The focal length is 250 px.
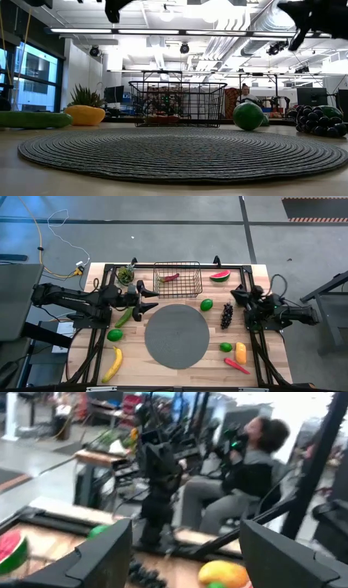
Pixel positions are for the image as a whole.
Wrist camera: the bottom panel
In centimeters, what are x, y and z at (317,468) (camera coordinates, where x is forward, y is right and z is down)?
(62.1, 35.7, -5.3)

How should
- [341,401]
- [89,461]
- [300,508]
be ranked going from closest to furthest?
[341,401]
[300,508]
[89,461]

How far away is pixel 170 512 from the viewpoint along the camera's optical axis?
668mm

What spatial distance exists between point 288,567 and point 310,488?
64.6 centimetres

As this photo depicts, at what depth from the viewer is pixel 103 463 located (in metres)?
1.717

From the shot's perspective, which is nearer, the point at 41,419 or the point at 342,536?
the point at 342,536

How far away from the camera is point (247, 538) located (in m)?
0.098

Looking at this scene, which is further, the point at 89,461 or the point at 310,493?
the point at 89,461

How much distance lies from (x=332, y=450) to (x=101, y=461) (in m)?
1.420

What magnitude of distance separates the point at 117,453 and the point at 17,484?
1.926 meters

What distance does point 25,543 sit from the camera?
0.551 meters

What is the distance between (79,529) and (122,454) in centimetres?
131.1

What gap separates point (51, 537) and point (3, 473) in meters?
3.373

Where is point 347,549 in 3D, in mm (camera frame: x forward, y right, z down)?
(756, 522, 179)

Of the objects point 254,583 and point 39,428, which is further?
point 39,428

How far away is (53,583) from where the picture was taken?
0.055 m

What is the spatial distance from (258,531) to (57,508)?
812 millimetres

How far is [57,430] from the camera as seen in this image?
5.421 metres

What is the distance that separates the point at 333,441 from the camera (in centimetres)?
59.6

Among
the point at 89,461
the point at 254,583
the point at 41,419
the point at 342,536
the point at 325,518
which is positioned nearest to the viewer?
the point at 254,583

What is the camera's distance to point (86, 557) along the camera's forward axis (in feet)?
0.222

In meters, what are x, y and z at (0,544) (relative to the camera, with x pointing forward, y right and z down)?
(0.551, -0.396, 0.125)

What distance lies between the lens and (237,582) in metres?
0.603
